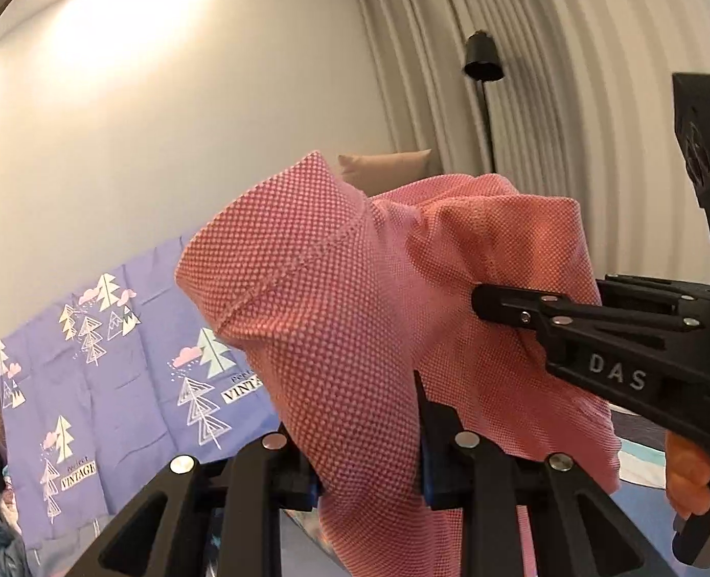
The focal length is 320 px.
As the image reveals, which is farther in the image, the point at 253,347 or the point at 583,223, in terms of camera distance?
the point at 583,223

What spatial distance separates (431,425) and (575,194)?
3.366 ft

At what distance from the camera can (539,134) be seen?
31.11 inches

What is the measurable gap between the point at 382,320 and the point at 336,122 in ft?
4.55

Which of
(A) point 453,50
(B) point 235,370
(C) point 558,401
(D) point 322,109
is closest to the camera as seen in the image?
(C) point 558,401

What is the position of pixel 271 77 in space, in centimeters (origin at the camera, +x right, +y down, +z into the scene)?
(-36.1, -88.3, 106.9)

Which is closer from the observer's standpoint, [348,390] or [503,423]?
[348,390]

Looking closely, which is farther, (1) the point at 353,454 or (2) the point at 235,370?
(2) the point at 235,370

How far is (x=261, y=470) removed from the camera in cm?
6.7

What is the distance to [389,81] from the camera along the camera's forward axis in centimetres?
123.7

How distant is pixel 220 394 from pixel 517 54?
4.257ft

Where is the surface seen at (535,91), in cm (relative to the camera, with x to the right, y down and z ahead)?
(54.8, -62.7, 71.9)

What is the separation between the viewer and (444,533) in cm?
8.8

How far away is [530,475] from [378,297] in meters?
0.07

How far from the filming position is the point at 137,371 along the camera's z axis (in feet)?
2.26

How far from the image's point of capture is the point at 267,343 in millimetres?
75

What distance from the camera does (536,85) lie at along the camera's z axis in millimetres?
704

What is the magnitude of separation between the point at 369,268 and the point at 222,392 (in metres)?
0.73

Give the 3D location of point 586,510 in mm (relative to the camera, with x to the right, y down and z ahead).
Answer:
(54, 53, 45)

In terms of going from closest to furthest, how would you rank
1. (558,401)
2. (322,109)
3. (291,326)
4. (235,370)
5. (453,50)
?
(291,326) < (558,401) < (235,370) < (453,50) < (322,109)

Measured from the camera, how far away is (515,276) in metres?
0.13

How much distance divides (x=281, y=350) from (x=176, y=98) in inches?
51.47

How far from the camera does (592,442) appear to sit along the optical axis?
0.365ft
